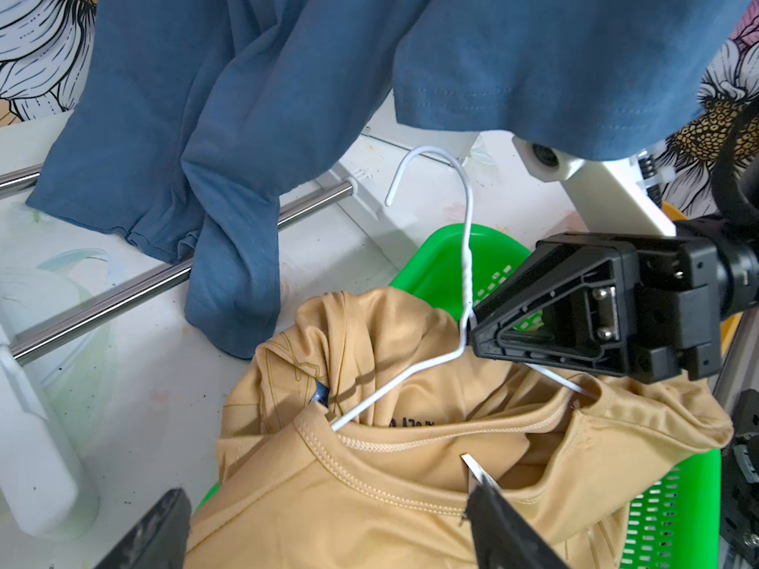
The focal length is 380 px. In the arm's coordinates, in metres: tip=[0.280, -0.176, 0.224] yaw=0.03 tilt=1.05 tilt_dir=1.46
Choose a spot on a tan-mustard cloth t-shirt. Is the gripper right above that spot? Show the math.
Tan-mustard cloth t-shirt: pixel (333, 529)
Spot straight below the gripper: (288, 530)
Offset right in the image ≈ 0.020 m
Offset up in the image ≈ 0.000 m
Image right, in the arm's axes = (cos(yaw), sin(yaw)) = (cos(0.03), sin(0.03)) = (1.000, 0.030)
Image up, in the arm's axes = (-sin(yaw), cos(yaw)) = (-0.030, 1.000)
Move = offset right · image right + offset up · image up = 0.020 · (1.000, 0.030) + 0.000 · (-0.030, 1.000) = (0.020, 0.001) m
Target = tip + move = (0.280, -0.176) + (0.020, 0.001) = (0.300, -0.175) m
Distance to move = √(0.020² + 0.001²) = 0.02002 m
Lined up (within 0.02 m)? 0.02002 ≥ 0.02, so no
